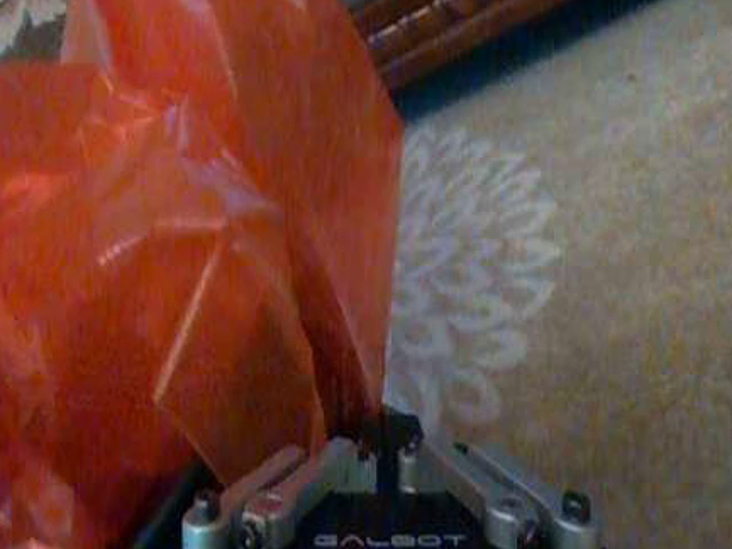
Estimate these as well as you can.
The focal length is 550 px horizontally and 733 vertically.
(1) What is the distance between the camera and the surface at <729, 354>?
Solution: 38.8 centimetres
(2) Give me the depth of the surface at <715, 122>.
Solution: 51.4 centimetres
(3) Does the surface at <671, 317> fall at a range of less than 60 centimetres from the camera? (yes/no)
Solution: Yes
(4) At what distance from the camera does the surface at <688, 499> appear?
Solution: 34.9 centimetres
